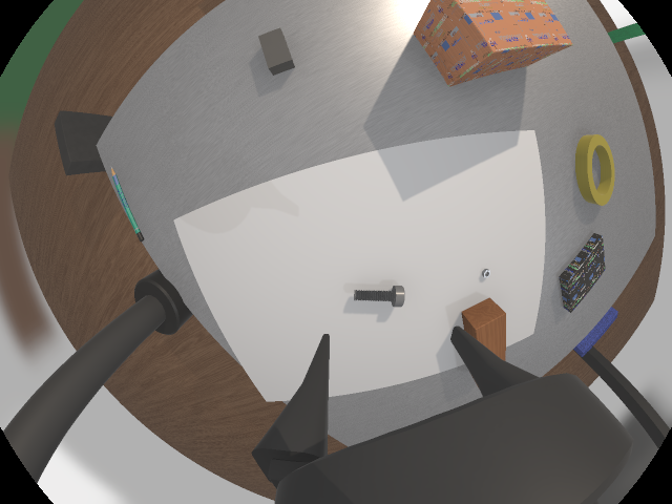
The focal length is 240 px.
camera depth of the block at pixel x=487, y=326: 22 cm
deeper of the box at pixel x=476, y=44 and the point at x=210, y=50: the point at x=210, y=50
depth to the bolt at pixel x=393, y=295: 24 cm
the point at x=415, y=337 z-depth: 27 cm
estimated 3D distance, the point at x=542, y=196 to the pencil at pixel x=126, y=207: 54 cm
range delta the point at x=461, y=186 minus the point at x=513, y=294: -4 cm
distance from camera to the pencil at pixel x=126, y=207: 22 cm
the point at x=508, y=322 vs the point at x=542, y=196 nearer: the point at x=542, y=196
